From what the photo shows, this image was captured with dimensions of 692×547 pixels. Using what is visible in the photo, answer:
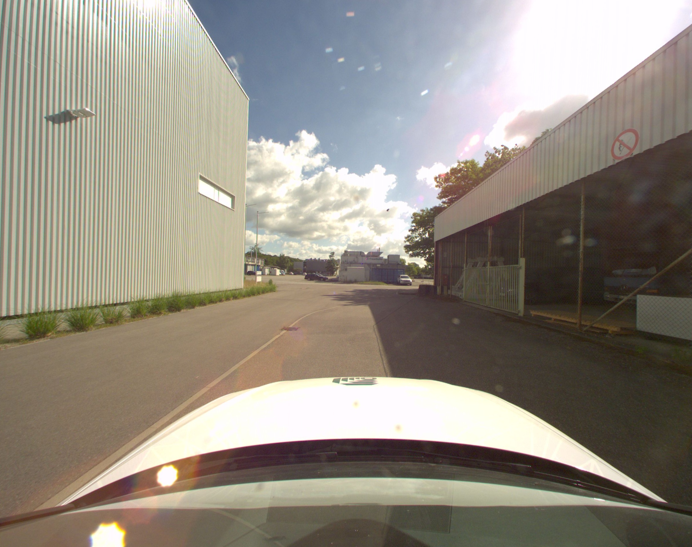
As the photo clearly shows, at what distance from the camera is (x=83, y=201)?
884 centimetres

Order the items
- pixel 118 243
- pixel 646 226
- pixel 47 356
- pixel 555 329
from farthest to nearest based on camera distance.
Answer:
1. pixel 646 226
2. pixel 118 243
3. pixel 555 329
4. pixel 47 356

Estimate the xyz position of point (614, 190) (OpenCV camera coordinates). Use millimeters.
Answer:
(11470, -3490, 11363)

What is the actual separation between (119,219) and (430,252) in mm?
27941

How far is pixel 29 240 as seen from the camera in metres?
7.39

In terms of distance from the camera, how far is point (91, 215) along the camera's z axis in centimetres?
901

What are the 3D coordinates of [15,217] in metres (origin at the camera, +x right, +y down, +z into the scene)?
(-8.45, -1.42, 7.08)

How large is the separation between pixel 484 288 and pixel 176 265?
14643mm

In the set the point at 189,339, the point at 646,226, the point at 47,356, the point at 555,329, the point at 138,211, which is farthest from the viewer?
the point at 646,226

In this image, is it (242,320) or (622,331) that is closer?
(622,331)

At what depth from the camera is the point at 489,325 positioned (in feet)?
26.3

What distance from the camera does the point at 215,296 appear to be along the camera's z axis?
1217cm

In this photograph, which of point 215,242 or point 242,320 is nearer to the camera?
point 242,320

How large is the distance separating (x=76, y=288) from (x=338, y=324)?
27.1ft

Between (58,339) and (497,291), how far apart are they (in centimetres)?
1343

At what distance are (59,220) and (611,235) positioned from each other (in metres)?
29.7

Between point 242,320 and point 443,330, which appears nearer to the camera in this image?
point 443,330

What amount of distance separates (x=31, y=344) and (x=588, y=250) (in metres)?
27.5

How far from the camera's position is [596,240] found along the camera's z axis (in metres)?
19.2

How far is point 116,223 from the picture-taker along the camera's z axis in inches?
391

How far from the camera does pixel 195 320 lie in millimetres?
8428

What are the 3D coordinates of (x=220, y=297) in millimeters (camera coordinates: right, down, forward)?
(-5685, 1083, 12413)

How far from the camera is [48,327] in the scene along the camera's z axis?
225 inches
